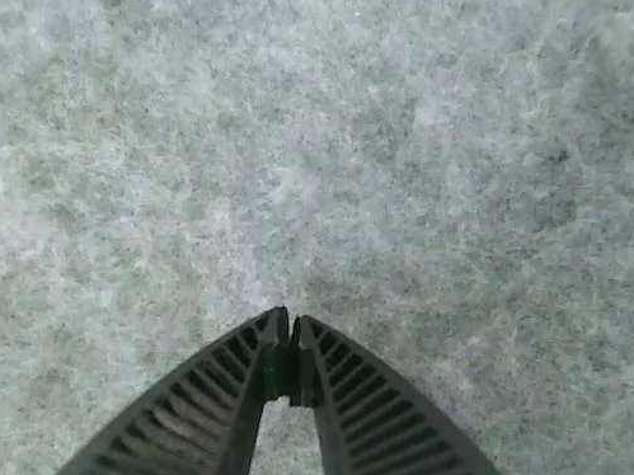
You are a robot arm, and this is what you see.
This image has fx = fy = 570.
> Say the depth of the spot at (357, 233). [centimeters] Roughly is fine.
14 cm.
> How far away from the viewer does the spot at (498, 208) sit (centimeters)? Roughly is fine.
14 cm.
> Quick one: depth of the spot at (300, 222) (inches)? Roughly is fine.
5 in.
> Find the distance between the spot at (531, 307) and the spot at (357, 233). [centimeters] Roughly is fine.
4 cm.
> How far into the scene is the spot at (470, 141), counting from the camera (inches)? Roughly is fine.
5 in.
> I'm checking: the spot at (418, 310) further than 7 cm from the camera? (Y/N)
Y.
